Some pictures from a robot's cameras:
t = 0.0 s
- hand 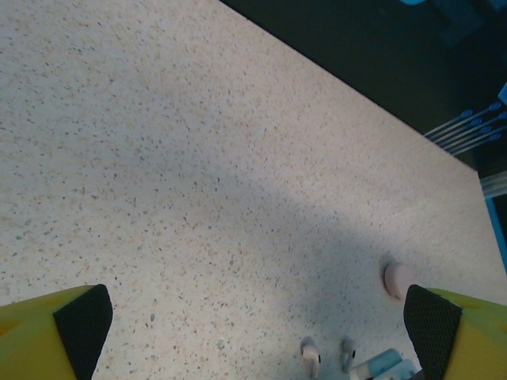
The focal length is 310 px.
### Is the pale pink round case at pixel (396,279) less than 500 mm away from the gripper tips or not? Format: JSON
{"estimate": true}

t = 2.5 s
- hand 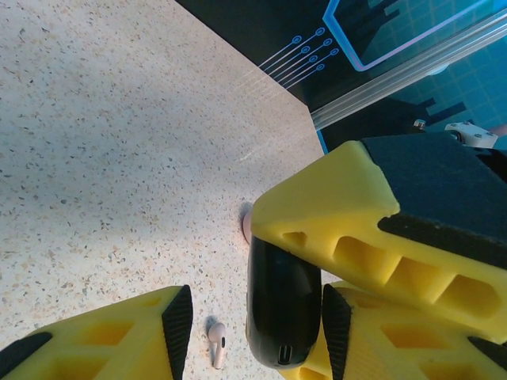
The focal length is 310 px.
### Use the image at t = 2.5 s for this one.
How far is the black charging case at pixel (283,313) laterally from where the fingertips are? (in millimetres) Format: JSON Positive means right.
{"right_mm": 7}

